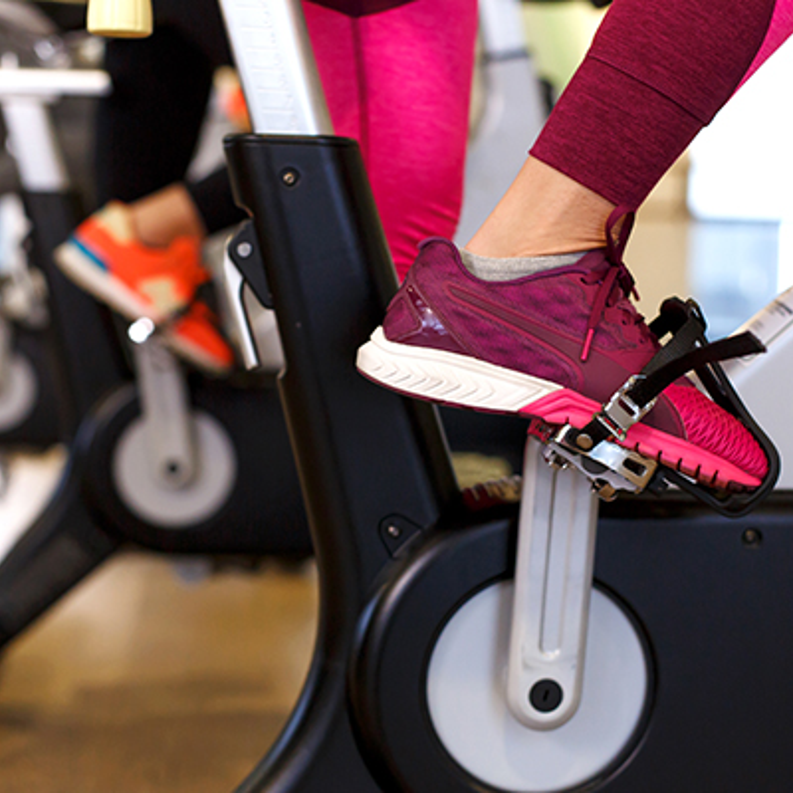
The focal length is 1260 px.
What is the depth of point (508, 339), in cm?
80.1
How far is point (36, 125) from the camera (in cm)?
162.9
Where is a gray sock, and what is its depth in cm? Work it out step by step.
Location: (514, 266)
Edge pixels: (466, 268), (581, 256)
Size in the image = sqrt((581 - 466)**2 + (268 - 256)**2) = 116 px
Physical size ~ 7.5 cm
Distance = focal length * physical size / size in the image = 1260 * 7.5 / 116 = 81.5 cm
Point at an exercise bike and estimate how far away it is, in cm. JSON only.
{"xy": [112, 435], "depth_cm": 154.7}
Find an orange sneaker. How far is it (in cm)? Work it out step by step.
Location: (147, 284)
Edge pixels: (78, 226), (232, 355)
Size in the image = sqrt((232 - 78)**2 + (355 - 226)**2) = 201 px
Physical size ~ 23.3 cm
Distance = focal length * physical size / size in the image = 1260 * 23.3 / 201 = 146.1 cm
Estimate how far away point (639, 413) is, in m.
0.792
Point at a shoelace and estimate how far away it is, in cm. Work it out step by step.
Location: (611, 276)
Edge pixels: (583, 361), (627, 211)
Size in the image = sqrt((627 - 583)**2 + (361 - 211)**2) = 156 px
Physical size ~ 10.3 cm
Distance = focal length * physical size / size in the image = 1260 * 10.3 / 156 = 83.2 cm
